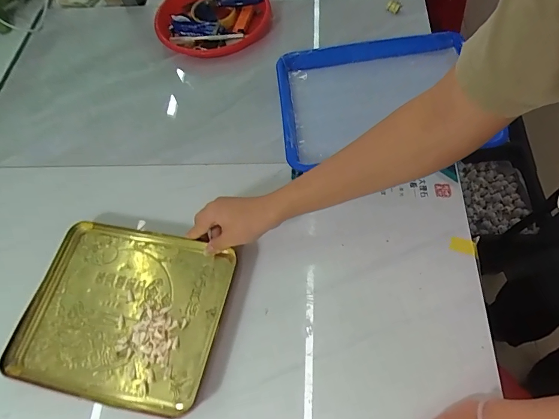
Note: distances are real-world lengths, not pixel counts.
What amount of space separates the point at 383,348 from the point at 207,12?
2.152ft

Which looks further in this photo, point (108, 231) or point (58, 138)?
point (58, 138)

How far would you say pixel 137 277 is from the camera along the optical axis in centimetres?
50.3

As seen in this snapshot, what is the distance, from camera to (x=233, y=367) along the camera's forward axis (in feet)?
1.480

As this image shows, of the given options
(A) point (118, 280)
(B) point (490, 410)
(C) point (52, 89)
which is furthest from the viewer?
(C) point (52, 89)

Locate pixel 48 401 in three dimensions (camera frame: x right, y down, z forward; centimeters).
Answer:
(-26.2, 21.9, 45.5)

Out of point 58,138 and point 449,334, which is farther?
point 58,138

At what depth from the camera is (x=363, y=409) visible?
1.356 ft

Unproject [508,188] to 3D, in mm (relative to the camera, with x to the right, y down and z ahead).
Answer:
(645, -59, 991)

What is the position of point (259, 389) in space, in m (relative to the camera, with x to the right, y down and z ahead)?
(-0.022, 0.209, 0.440)

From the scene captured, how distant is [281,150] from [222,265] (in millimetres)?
200

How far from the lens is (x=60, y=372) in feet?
1.534

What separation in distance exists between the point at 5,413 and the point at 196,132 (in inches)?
16.93

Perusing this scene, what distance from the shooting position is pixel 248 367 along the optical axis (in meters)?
0.450

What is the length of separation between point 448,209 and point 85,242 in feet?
1.648

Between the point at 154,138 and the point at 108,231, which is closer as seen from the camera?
the point at 108,231

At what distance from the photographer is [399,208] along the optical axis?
0.517 metres

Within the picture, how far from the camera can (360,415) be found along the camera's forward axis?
41.1 centimetres

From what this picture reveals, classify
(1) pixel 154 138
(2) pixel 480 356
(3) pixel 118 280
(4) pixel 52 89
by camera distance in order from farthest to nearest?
(4) pixel 52 89 > (1) pixel 154 138 > (3) pixel 118 280 > (2) pixel 480 356

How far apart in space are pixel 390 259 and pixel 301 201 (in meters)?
0.160

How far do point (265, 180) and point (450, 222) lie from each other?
10.73 inches

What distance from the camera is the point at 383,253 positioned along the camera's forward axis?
1.615ft

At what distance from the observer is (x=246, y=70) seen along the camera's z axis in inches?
26.90
